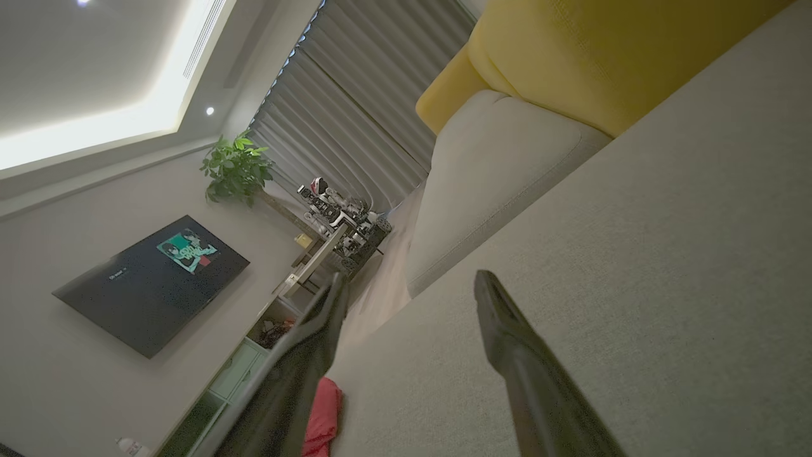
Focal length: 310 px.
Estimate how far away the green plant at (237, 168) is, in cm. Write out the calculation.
Actual span ≈ 75.7 cm
Endpoints: (214, 201), (254, 146)
Span in pixels = sqrt((254 - 214)^2 + (201 - 146)^2) = 68 px
Distance from the camera = focal length * actual span / span in pixels = 310 * 75.7 / 68 = 345.1 cm
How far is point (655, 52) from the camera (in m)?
0.455
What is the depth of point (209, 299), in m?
2.603
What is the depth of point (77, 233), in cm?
228.2
